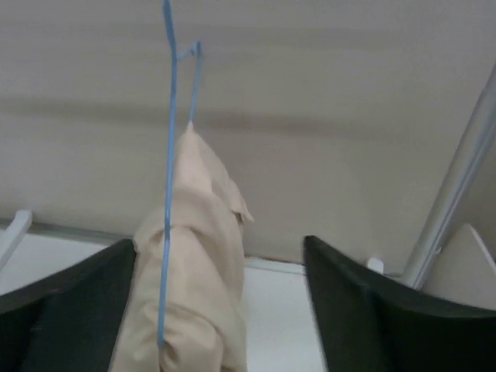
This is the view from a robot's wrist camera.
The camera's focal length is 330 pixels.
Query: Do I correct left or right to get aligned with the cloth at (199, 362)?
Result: Left.
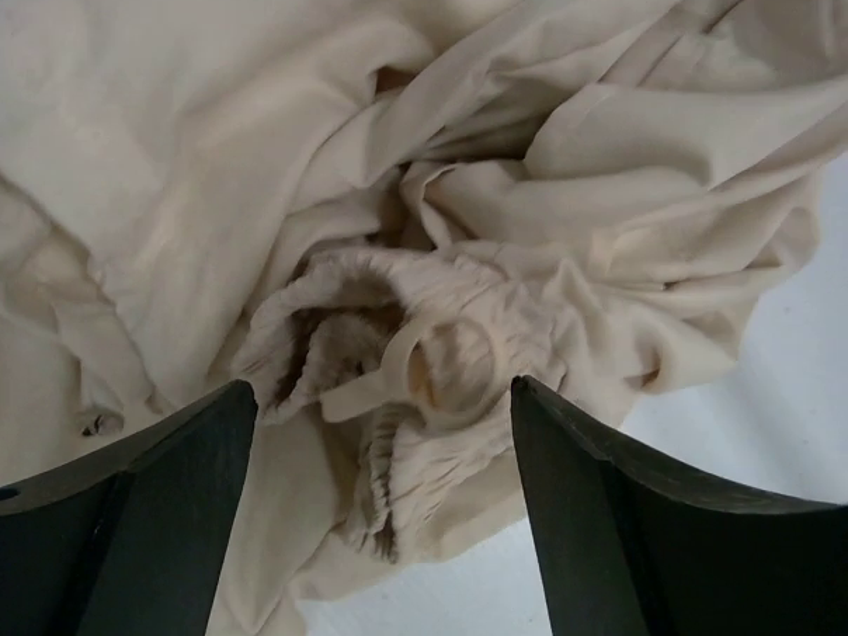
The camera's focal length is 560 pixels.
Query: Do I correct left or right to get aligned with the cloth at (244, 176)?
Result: Left.
